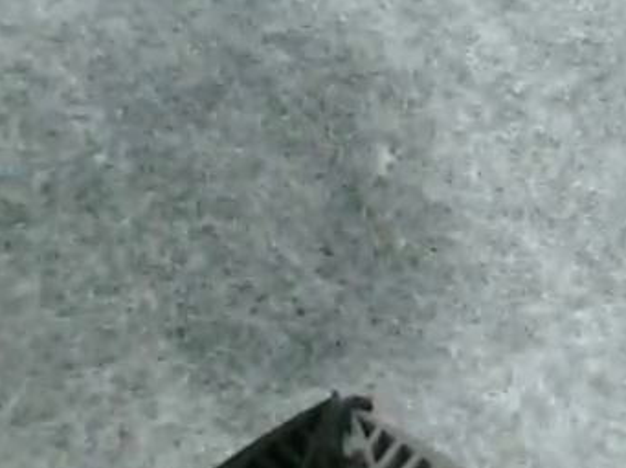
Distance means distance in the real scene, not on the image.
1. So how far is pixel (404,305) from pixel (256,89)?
Approximately 51 millimeters.
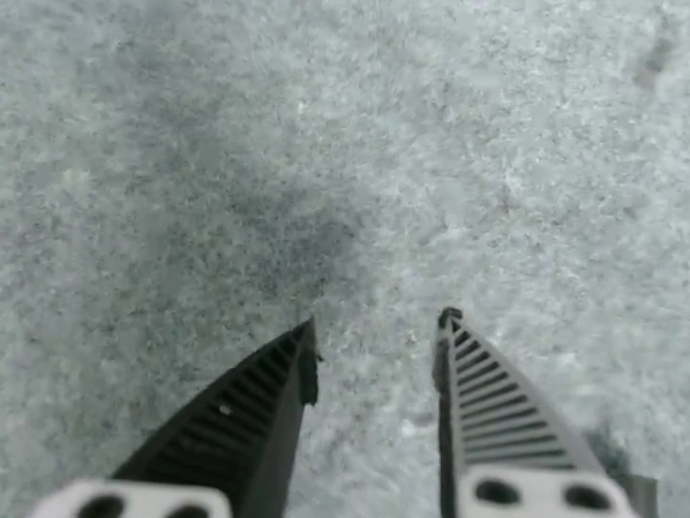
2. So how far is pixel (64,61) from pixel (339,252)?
Approximately 145 millimeters.
